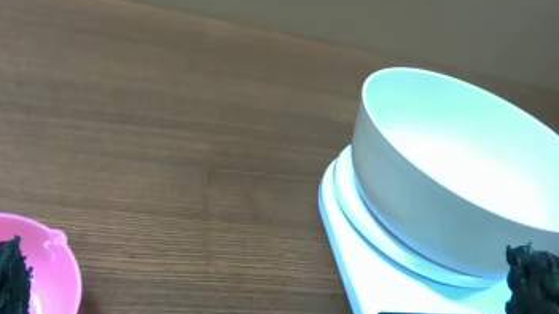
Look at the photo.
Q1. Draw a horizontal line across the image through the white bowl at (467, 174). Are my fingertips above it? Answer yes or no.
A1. No.

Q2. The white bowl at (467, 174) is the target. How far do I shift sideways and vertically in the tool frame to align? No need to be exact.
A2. Right: 15 cm, down: 16 cm.

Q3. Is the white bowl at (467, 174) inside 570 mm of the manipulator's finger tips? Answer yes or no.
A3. Yes.

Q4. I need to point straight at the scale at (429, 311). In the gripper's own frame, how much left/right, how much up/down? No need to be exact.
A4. Right: 9 cm, down: 18 cm.

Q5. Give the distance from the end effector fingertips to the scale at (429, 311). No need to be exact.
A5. 24 cm.

